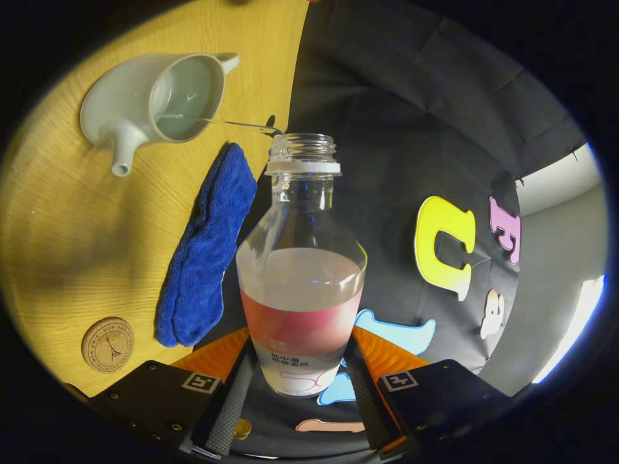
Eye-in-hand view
Input: Could you tell me how far apart the point at (235, 174) and the point at (204, 219) really are? Use a full sentence.
Output: Going straight from the point at (235, 174) to the point at (204, 219) covers 9.2 cm.
Input: How much farther from the viewer is the point at (392, 217) than the point at (176, 327)? Use a full sentence.
Output: Seen from the camera, the point at (392, 217) lies further off than the point at (176, 327) by about 34.3 cm.
Input: Distance from camera: which is greater, the point at (204, 219) or the point at (351, 122)? Use a full sentence.
Output: Of the point at (204, 219) and the point at (351, 122), the one farther from the camera is the point at (351, 122).
Input: Please report how much more distance separates the camera from the point at (235, 174) than from the point at (183, 214). Use a full sentence.
Output: The difference in camera distance, the point at (235, 174) minus the point at (183, 214), is 5.6 cm.
Input: In three-dimensional space, how far apart are the point at (183, 214) and the point at (176, 327)? Use a full sentence.
Output: Measured point to point, the point at (183, 214) and the point at (176, 327) are 17.8 cm apart.
Input: Work out how far the point at (417, 204) is from the camera's viewpoint. Tell me briefly.
Output: The point at (417, 204) is at a depth of 55.8 cm.
